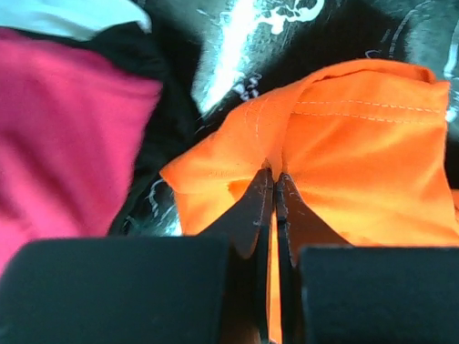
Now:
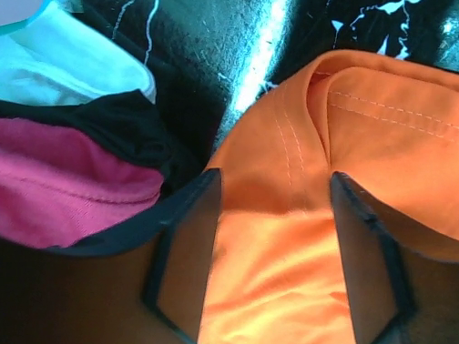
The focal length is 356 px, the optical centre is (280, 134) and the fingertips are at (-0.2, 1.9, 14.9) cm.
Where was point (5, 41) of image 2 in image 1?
out of view
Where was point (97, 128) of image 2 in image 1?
[108, 50]
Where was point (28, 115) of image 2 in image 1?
[53, 39]
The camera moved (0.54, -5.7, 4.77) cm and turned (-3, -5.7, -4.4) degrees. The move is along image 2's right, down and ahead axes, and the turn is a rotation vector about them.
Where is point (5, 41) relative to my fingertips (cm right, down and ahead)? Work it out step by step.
Same point in image 1: out of view, so can't triangulate
Depth by eye ≈ 15.3 cm
Right of the camera ≈ -12.0 cm
Down from the camera ≈ -4.1 cm
From the fingertips = (right, down, depth) − fingertips = (-12.0, -4.1, 15.3) − (-0.2, 1.9, 14.9) = (-11.8, -6.0, 0.4) cm
Between the fingers? no
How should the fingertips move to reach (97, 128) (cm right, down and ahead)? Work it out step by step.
Same point in image 1: (108, 50)
Lens distortion: small
With the camera's turn undone = (108, 50) rotated by (3, 5.7, 4.4) degrees = (155, 23)
Parallax in y = 23 − 128 = -105 px
Pixels from centre = 23 − 134 = -111 px
Depth = (focal length × move down − pixels from centre × move ahead) / parallax = (356 × (-5.7) − (-111) × 4.77) / (-105) = (-2029.2 − (-529.47)) / (-105) = -1499.73 / (-105) = 14.3 cm
Right of the camera = (x − centre x) × depth / focal length = (97 − 280) × 14.3 / 356 = -7.4 cm
Down from the camera = (y − centre y) × depth / focal length = (128 − 134) × 14.3 / 356 = -0.2 cm
From the fingertips = (right, down, depth) − fingertips = (-7.4, -0.2, 14.3) − (-0.2, 1.9, 14.9) = (-7.2, -2.1, -0.6) cm
Between the fingers? no
